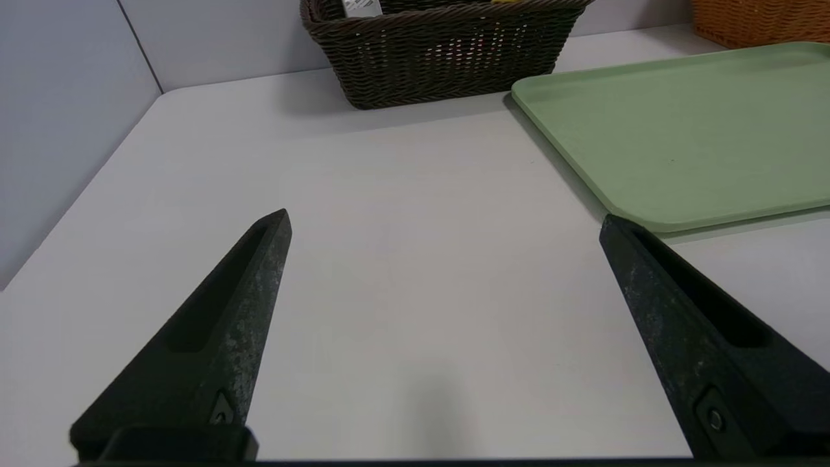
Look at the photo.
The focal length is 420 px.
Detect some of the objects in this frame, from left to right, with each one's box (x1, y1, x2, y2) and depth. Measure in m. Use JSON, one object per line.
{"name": "dark brown wicker basket", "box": [300, 0, 593, 109], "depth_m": 0.413}
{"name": "green tray", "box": [512, 43, 830, 232], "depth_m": 0.354}

